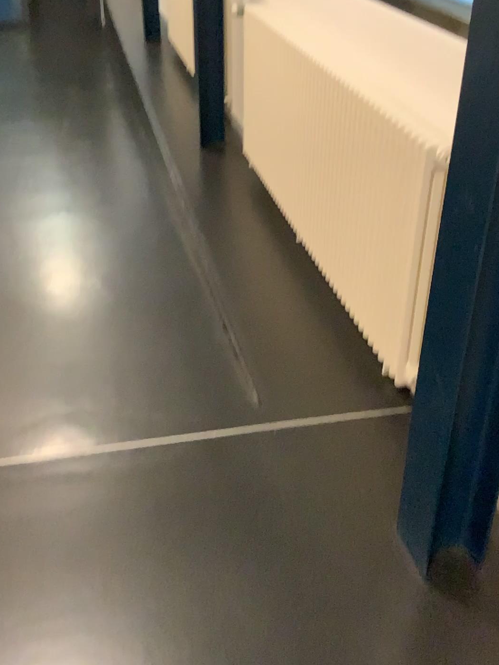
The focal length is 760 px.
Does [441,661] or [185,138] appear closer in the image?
[441,661]

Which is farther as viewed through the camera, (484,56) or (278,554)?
(278,554)

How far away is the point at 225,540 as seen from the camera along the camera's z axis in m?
1.94

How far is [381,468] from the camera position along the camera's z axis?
85.9 inches

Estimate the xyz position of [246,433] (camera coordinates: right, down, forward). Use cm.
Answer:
(-1, 31, 231)

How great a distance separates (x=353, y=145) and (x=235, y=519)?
3.96 feet

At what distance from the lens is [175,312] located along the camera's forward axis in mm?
3048

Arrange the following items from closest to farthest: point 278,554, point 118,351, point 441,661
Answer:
point 441,661, point 278,554, point 118,351

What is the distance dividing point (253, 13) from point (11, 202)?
5.74 feet

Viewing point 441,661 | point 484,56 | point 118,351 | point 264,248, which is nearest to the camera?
point 484,56

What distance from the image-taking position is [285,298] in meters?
3.01

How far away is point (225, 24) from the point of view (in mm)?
4094

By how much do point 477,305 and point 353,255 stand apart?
1.03 m

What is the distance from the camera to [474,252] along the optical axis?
1.44 metres

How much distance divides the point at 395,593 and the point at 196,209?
8.00 ft

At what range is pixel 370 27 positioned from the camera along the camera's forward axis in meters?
2.45

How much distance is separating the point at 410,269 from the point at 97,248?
205 cm

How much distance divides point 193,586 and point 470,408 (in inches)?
30.3

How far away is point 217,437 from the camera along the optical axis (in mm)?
2298

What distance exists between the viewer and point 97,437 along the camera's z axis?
230 centimetres

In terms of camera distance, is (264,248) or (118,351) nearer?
(118,351)

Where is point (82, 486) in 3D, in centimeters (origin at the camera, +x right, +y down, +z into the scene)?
(-46, 43, 211)

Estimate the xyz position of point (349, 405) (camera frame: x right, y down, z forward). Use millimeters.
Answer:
(318, 230, 2424)
